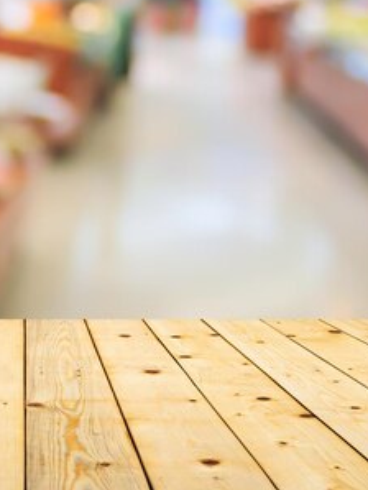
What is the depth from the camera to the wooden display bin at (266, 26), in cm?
616.0
